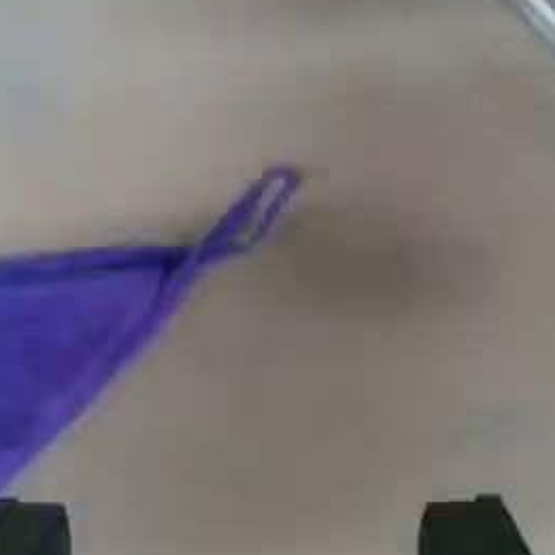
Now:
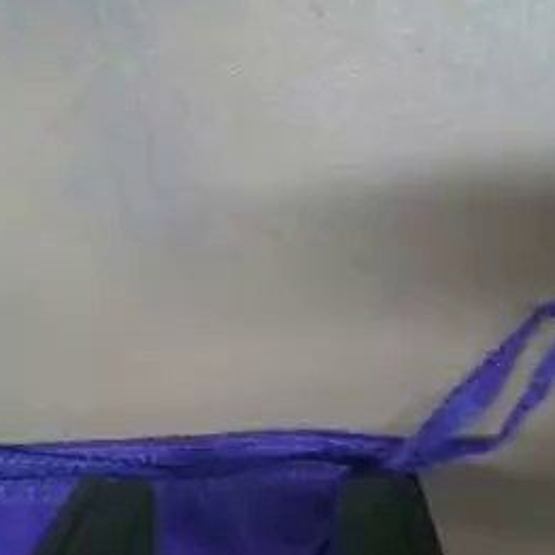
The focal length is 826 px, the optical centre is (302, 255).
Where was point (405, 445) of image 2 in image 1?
[193, 252]
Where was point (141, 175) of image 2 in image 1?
[9, 85]
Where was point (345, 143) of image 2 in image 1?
[151, 70]
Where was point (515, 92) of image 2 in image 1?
[256, 45]
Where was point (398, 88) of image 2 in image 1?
[185, 37]
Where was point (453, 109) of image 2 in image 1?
[219, 53]
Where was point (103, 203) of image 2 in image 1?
out of view
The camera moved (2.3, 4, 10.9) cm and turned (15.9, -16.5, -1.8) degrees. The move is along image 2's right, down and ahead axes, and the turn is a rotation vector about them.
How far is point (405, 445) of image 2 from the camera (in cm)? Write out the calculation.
Same point in image 1: (193, 252)
Lens distortion: small
With the camera's turn undone = (193, 252) rotated by (-15.9, 16.5, 1.8) degrees = (431, 489)
Disparity in y = 489 − 445 = 44 px
Pixels from centre = 489 − 255 = 234 px
Depth = (focal length × move down − pixels from centre × move ahead) ÷ disparity = (826 × 4 − 234 × 10.9) ÷ 44 = (3304 − 2550.6) ÷ 44 = 753.4 ÷ 44 = 17.1 cm
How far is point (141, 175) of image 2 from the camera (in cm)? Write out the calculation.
Same point in image 1: (9, 85)
Lens distortion: small
With the camera's turn undone = (9, 85) rotated by (-15.9, 16.5, 1.8) degrees = (264, 316)
Disparity in y = 316 − 175 = 141 px
Pixels from centre = 316 − 255 = 61 px
Depth = (focal length × move down − pixels from centre × move ahead) ÷ disparity = (826 × 4 − 61 × 10.9) ÷ 141 = (3304 − 664.9) ÷ 141 = 2639.1 ÷ 141 = 18.7 cm
